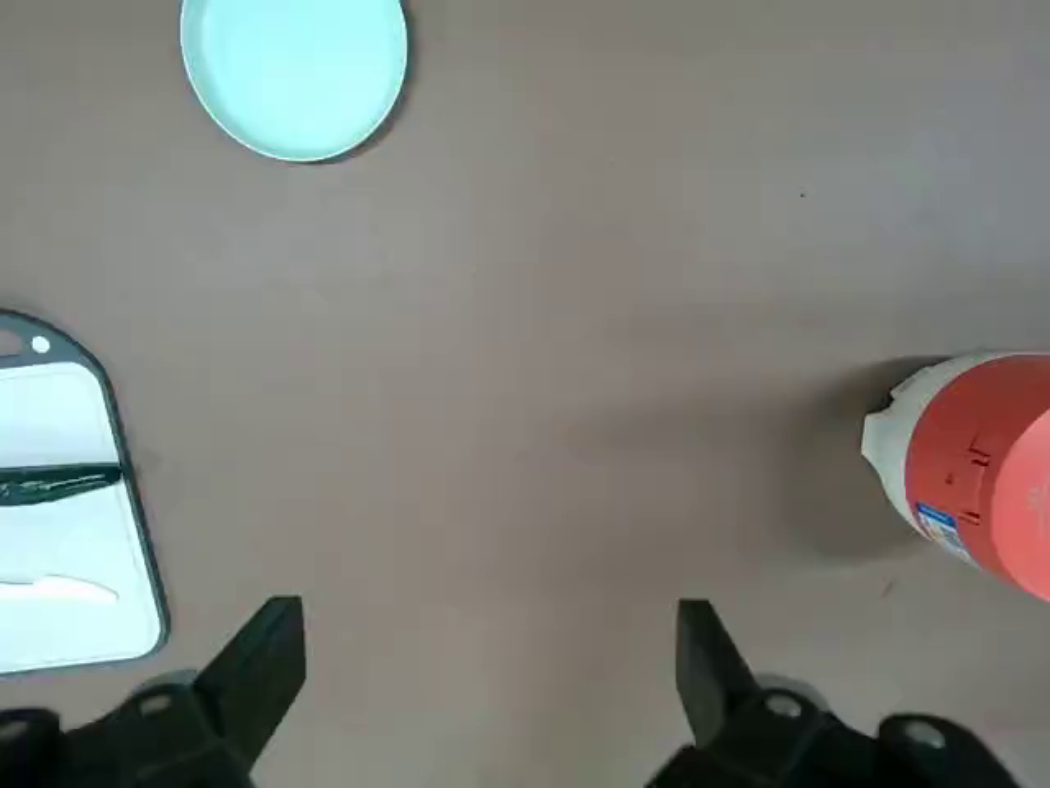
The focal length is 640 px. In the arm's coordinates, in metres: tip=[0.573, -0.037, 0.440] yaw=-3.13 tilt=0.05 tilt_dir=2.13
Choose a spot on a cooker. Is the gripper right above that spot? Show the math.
Cooker: at (975, 478)
Going straight down, the gripper lands at: (514, 382)
Offset right in the image ≈ 0.323 m
Offset up in the image ≈ -0.051 m
Image right, in the arm's axes = (cos(yaw), sin(yaw)) = (cos(-3.13), sin(-3.13)) = (-1.000, -0.012)
Image up, in the arm's axes = (-sin(yaw), cos(yaw)) = (0.012, -1.000)
Move = offset right * image right + offset up * image up = 0.323 * (-1.000, -0.012) + (-0.051) * (0.012, -1.000) = (-0.324, 0.047) m
Goal = tip + move = (0.573, -0.037) + (-0.324, 0.047) = (0.249, 0.010) m
Length of the move = sqrt((-0.324)^2 + 0.047^2) = 0.327 m
Lined up (within 0.02 m)? 0.327 >= 0.02, so no
